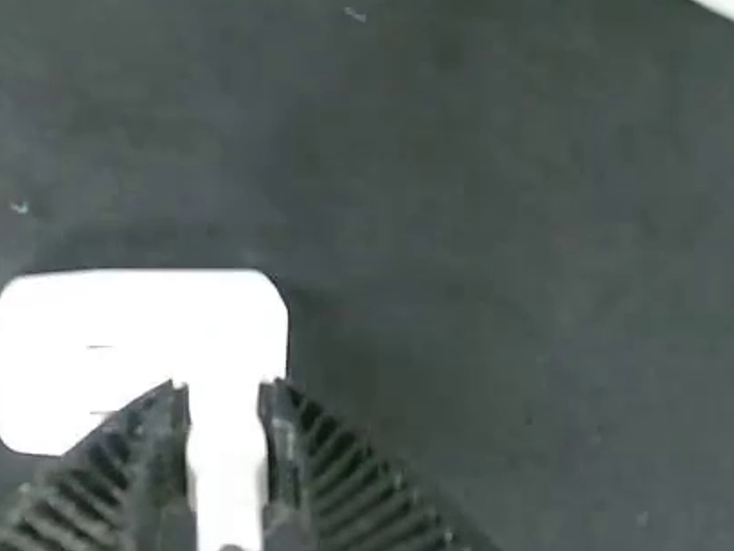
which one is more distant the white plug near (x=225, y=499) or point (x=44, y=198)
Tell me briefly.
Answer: Looks like point (x=44, y=198).
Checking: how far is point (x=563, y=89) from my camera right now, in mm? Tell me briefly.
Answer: Approximately 164 mm.
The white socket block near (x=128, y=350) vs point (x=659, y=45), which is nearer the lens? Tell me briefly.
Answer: The white socket block near (x=128, y=350), it seems.
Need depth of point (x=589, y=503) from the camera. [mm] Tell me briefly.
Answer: 198 mm, roughly.
